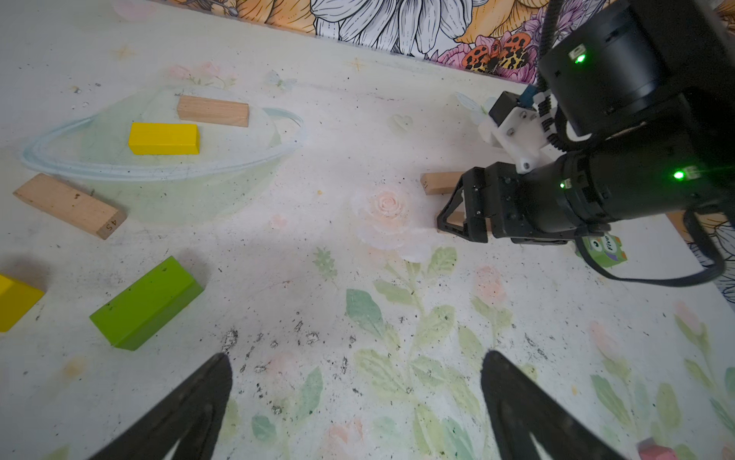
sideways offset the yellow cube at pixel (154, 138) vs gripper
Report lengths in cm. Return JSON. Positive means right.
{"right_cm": -21.2}
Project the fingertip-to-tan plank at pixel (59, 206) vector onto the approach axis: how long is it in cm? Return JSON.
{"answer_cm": 14.5}
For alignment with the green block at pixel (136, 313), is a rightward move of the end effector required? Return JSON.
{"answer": false}
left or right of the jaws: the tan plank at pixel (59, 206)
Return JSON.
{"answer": "left"}
